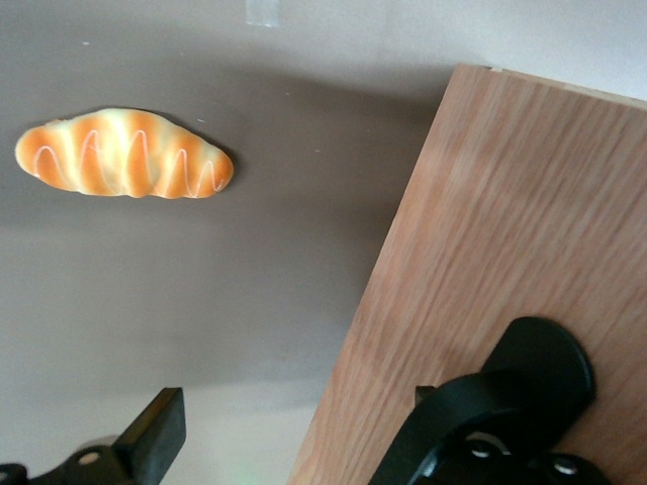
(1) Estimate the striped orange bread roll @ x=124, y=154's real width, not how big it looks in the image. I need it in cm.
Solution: Maybe 5.9 cm.
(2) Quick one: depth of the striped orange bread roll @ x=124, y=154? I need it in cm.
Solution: Looks like 26.0 cm.
